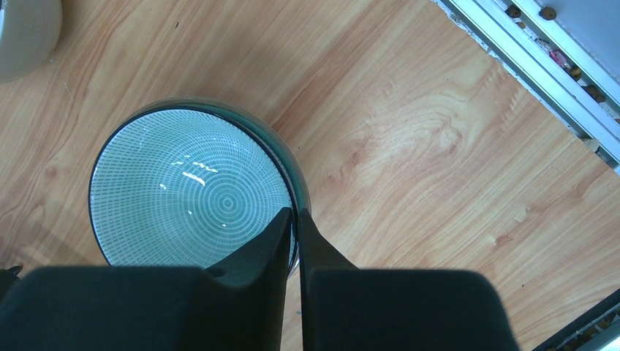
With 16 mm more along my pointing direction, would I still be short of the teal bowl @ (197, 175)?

yes

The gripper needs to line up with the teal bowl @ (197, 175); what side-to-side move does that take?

left by 59 mm

